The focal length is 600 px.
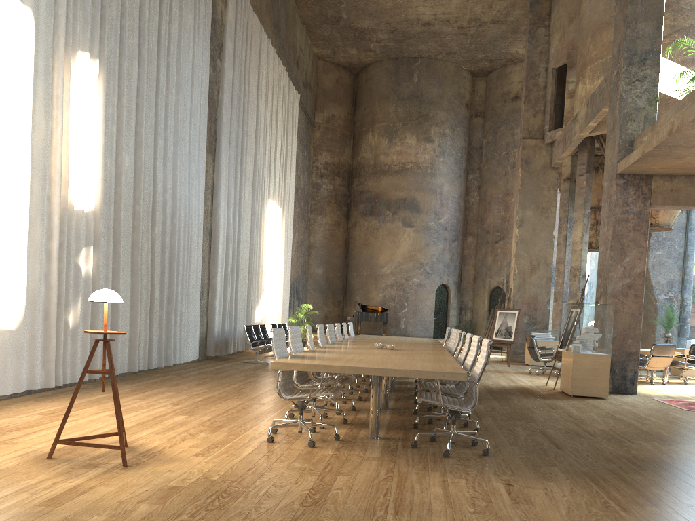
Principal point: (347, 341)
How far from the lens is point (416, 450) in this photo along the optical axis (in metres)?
5.33

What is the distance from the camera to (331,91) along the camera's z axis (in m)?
24.9

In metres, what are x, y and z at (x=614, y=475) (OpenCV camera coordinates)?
(2.13, 1.07, 4.75)

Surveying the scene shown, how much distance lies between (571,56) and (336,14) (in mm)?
8649

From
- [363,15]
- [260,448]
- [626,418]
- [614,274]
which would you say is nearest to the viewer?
[260,448]

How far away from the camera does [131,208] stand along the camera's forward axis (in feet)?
30.4

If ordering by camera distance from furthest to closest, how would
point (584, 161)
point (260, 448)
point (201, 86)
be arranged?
1. point (584, 161)
2. point (201, 86)
3. point (260, 448)

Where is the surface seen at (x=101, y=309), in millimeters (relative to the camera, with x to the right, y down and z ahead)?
(-3505, -448, 8498)

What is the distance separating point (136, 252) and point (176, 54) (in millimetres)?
3903

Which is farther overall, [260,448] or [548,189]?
[548,189]

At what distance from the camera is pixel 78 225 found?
7.88m

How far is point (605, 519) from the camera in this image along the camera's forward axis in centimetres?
366

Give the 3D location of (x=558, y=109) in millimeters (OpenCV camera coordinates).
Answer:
(6462, -7103, 18288)

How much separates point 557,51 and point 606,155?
7.42m

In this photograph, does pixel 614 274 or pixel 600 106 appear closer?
pixel 614 274

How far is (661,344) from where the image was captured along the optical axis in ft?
40.6

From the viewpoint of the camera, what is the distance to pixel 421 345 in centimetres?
899

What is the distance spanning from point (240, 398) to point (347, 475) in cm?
376

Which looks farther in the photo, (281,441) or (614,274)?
(614,274)

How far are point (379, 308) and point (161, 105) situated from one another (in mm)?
14046

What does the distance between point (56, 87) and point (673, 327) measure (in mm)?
15817

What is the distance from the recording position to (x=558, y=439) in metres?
6.11

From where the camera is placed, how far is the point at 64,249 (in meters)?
7.53
